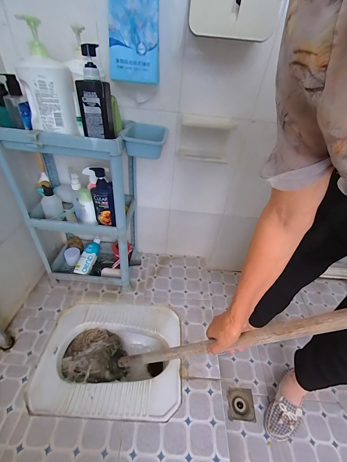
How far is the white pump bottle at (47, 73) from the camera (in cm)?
53.0
